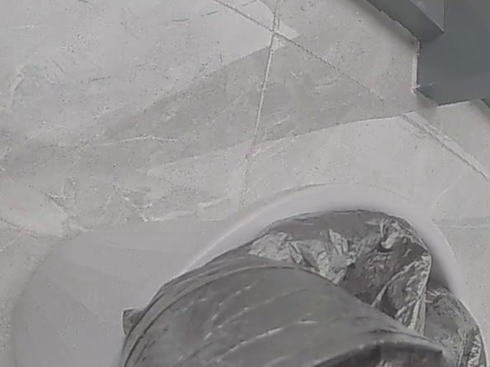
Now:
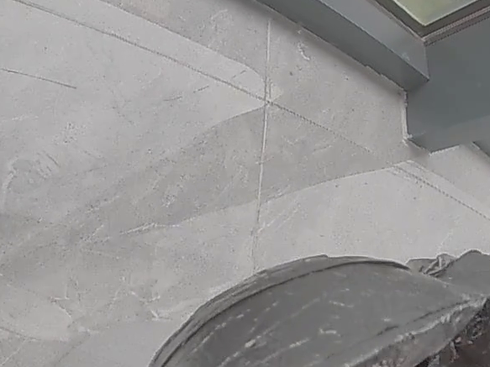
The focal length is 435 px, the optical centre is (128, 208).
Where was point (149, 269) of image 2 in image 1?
[143, 177]
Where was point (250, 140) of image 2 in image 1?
[254, 68]
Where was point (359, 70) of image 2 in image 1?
[373, 14]
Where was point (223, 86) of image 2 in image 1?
[231, 13]
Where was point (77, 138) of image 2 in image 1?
[84, 50]
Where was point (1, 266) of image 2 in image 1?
[4, 162]
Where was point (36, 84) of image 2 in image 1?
out of view
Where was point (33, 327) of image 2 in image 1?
[29, 220]
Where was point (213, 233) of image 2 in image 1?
[209, 151]
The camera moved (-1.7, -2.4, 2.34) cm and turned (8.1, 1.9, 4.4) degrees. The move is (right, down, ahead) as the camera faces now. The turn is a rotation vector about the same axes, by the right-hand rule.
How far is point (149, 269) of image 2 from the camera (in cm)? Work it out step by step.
Match in image 1: (143, 177)
Lens distortion: small
With the camera's turn undone = (143, 177) rotated by (-8.1, -1.9, -4.4) degrees = (129, 238)
Parallax in y = 238 - 269 = -31 px
Pixels from centre = 238 - 208 = 30 px
Depth = (focal length * move down - pixels from centre * move ahead) / parallax = (435 * (-2.4) - 30 * 2.34) / (-31) = (-1044 - 70.2) / (-31) = -1114.2 / (-31) = 35.9 cm
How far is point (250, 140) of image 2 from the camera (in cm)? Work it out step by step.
Match in image 1: (254, 68)
Lens distortion: too large to triangulate
Depth by eye ≈ 43.5 cm
